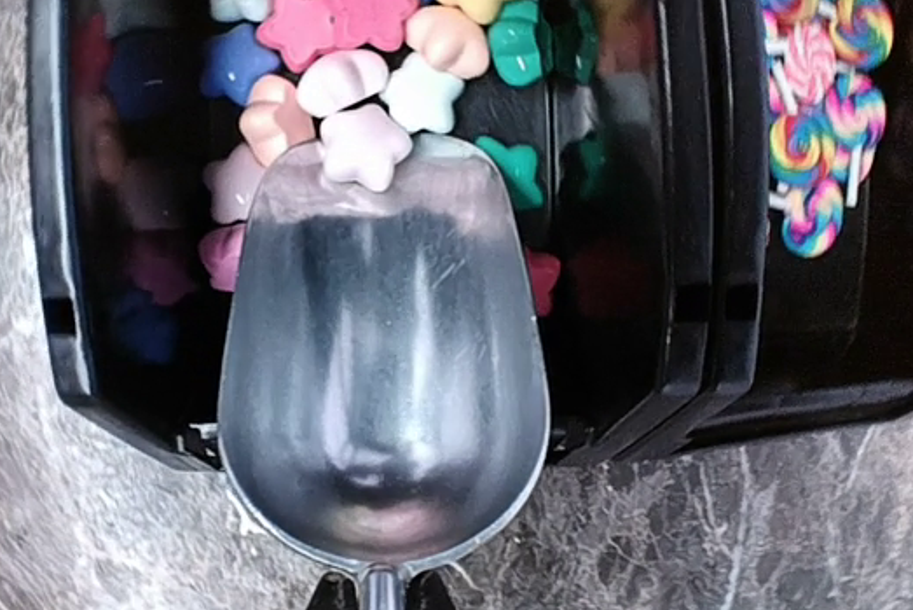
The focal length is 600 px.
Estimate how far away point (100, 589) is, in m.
0.172
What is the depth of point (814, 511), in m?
0.205
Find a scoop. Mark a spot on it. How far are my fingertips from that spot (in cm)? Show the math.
Where the fingertips would meet: at (378, 596), depth ≈ 9.4 cm
Scoop: at (383, 401), depth ≈ 11.2 cm
Ahead = object depth − fingertip depth = 11.2 − 9.4 = 1.8 cm
Right of the fingertips ≈ 0.1 cm
Down from the fingertips ≈ -3.1 cm
Straight-line distance = √(ahead² + right² + down²) = √(1.8² + 0.1² + (-3.1)²) = 3.6 cm
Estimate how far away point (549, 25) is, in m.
0.145
